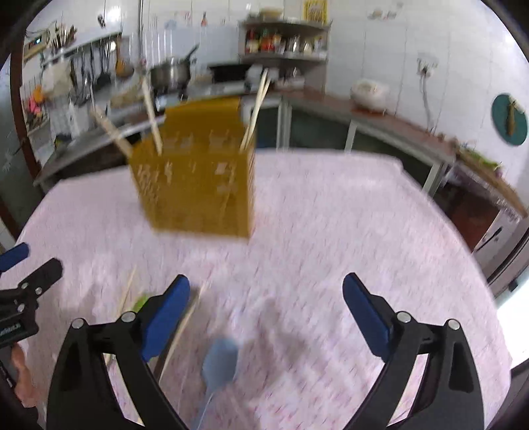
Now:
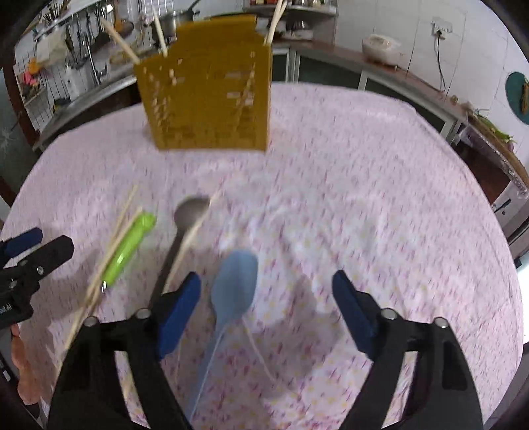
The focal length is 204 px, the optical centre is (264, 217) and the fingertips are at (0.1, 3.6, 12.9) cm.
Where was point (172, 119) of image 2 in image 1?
[164, 206]
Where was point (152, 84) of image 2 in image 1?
[145, 172]
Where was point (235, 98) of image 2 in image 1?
[220, 194]
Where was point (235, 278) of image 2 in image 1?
[221, 357]
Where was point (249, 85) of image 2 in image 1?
[232, 186]
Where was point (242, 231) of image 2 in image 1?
[226, 319]
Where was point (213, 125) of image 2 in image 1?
[201, 215]
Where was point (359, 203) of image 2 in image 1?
[329, 291]
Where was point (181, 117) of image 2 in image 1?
[173, 205]
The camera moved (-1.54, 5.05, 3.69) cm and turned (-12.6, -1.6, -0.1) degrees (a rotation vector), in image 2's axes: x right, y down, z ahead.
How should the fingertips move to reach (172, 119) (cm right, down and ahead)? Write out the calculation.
In image 1: (164, 206)
Lens distortion: too large to triangulate
Depth by eye ~ 20.6 cm
Right of the camera ~ -11.1 cm
Down from the camera ~ -11.7 cm
From the fingertips = (right, down, depth) - fingertips = (-11.1, -11.7, 20.6) - (0.1, 3.6, 12.9) = (-11.2, -15.3, 7.7) cm
Is that point where the fingertips would close? no
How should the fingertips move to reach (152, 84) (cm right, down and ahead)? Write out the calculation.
In image 1: (145, 172)
Lens distortion: too large to triangulate
Depth by eye ~ 16.4 cm
Right of the camera ~ -12.5 cm
Down from the camera ~ -14.7 cm
From the fingertips = (right, down, depth) - fingertips = (-12.5, -14.7, 16.4) - (0.1, 3.6, 12.9) = (-12.6, -18.3, 3.5) cm
Is that point where the fingertips would close? no
